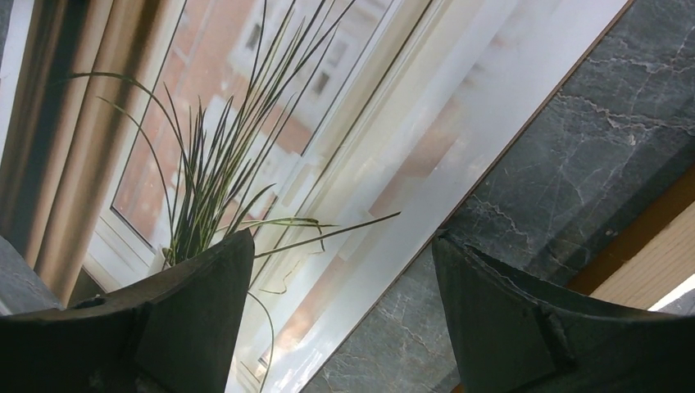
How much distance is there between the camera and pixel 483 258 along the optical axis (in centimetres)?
10.7

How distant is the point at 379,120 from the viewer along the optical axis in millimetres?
155

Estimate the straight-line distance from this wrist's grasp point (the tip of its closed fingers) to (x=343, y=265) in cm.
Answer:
3.0

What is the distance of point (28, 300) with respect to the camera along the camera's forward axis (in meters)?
0.301

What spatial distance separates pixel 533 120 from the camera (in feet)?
0.434

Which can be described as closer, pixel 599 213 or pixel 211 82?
pixel 599 213

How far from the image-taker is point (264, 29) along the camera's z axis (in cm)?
16.9

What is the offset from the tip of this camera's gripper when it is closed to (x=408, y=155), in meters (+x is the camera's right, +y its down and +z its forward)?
(0.029, -0.035, 0.003)

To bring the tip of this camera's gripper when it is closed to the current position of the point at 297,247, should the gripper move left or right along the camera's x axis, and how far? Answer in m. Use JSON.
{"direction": "left", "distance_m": 0.023}

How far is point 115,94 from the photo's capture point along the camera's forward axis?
21.5cm

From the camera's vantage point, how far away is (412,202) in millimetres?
156

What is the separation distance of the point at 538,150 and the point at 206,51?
164 mm

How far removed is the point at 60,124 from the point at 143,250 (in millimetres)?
107

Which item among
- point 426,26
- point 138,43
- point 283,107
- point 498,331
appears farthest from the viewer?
point 138,43

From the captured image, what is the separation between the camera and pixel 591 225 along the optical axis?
0.131m

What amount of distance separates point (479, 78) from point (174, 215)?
18.3 centimetres

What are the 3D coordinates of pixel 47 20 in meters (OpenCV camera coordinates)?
(-0.193, -0.115, 0.228)

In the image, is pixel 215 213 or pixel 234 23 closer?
pixel 234 23

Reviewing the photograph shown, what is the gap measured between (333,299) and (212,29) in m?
0.151

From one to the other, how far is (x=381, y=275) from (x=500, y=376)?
86 mm

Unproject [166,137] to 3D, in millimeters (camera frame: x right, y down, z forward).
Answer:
(-104, -35, 205)

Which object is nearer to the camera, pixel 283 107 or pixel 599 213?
pixel 599 213

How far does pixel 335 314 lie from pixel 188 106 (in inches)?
5.44

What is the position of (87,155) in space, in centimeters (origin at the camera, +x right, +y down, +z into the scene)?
(-17.4, -2.8, 23.6)

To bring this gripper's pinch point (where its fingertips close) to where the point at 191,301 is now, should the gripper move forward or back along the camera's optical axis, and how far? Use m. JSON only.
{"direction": "back", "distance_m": 0.060}

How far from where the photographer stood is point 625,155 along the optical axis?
12.3 centimetres

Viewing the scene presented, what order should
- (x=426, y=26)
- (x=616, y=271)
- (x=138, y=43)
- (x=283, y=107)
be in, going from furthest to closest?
(x=138, y=43) > (x=283, y=107) > (x=426, y=26) > (x=616, y=271)
